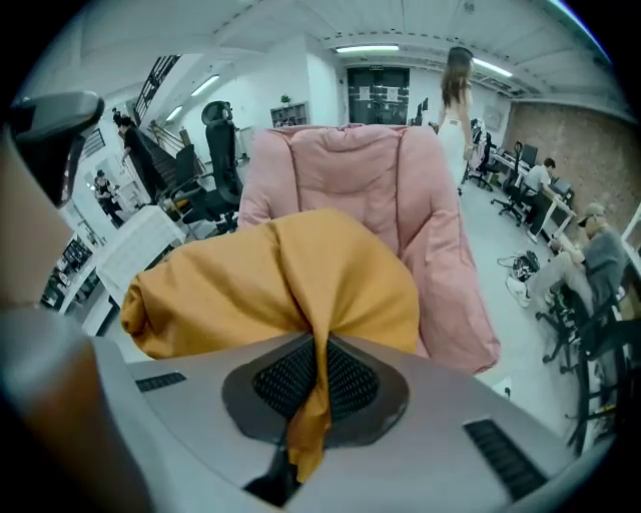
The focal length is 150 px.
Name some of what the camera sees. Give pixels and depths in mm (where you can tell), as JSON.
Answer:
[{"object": "pink chair", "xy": [346, 181], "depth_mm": 459}, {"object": "bunched cushion", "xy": [250, 285]}]

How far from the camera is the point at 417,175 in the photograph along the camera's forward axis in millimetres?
386

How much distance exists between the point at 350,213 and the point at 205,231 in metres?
1.797

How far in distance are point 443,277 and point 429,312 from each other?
0.297 feet

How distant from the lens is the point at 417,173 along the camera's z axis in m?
0.385

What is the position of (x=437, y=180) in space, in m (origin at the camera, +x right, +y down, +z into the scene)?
(0.333, -0.225, 0.352)

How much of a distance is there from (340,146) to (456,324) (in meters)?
0.569

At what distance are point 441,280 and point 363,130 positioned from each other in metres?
0.495

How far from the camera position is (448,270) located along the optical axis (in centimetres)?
30.3

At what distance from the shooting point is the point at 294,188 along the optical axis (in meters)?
0.460

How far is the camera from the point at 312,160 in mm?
434

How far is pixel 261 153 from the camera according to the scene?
389 millimetres

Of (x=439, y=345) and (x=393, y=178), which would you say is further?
(x=393, y=178)

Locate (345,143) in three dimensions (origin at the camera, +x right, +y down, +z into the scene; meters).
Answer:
(0.070, -0.358, 0.408)

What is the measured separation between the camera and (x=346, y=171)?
44.4cm

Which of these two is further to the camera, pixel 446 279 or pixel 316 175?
pixel 316 175

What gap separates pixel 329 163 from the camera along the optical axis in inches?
17.18
